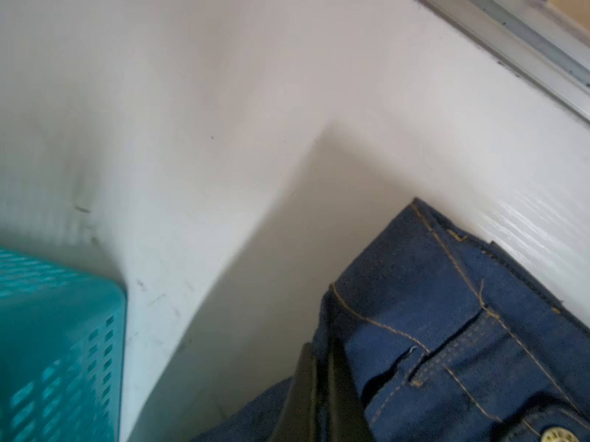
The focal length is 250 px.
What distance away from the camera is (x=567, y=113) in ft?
0.387

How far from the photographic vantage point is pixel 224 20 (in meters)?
0.153

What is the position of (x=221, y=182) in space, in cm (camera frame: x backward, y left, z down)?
(-16.9, 4.7, -2.4)

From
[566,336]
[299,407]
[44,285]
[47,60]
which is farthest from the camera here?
[47,60]

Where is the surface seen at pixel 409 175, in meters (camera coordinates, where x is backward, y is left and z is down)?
(-0.140, -0.069, -0.025)

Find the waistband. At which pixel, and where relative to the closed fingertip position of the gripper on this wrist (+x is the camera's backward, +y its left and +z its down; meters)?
[533,298], offset (-0.030, -0.123, -0.008)

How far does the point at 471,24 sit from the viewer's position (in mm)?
123

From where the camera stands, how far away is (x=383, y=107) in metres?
0.139

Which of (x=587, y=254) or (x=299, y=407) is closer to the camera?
(x=299, y=407)

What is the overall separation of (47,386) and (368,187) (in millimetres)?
199

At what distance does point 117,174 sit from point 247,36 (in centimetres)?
12.5

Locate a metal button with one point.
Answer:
(556, 435)

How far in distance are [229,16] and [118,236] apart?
159mm

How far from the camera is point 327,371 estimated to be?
0.256 ft

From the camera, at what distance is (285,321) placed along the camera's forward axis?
175 millimetres

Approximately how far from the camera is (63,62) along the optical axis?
0.183m

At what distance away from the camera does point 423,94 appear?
133 millimetres

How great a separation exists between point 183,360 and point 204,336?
0.028 metres

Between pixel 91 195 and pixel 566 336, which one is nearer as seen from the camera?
pixel 566 336
